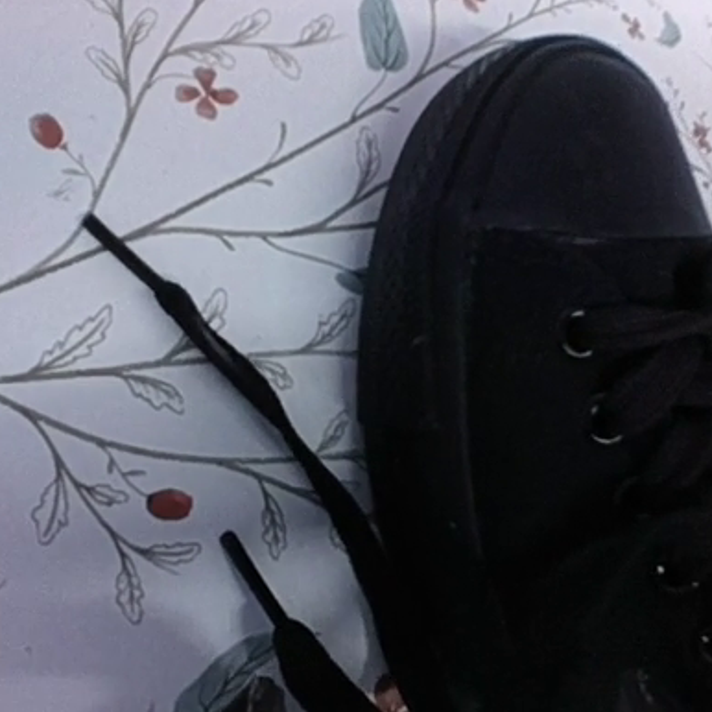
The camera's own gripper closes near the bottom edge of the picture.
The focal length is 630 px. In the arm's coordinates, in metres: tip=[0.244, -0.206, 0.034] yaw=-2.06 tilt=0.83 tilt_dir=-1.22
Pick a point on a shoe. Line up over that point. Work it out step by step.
Shoe: at (567, 325)
Where the gripper would land: (364, 664)
Error right in the image ≈ 0.019 m
Error up in the image ≈ 0.064 m
Image right, in the arm's axes = (cos(yaw), sin(yaw)) = (cos(-2.06), sin(-2.06)) = (-0.470, -0.883)
Image up, in the arm's axes = (-sin(yaw), cos(yaw)) = (0.883, -0.470)
Move = error right * image right + error up * image up = 0.019 * (-0.470, -0.883) + 0.064 * (0.883, -0.470) = (0.048, -0.047) m
Goal = tip + move = (0.244, -0.206) + (0.048, -0.047) = (0.292, -0.253) m
Length of the move = sqrt(0.048^2 + (-0.047)^2) = 0.067 m
Lined up already (within 0.02 m)? 0.067 >= 0.02, so no
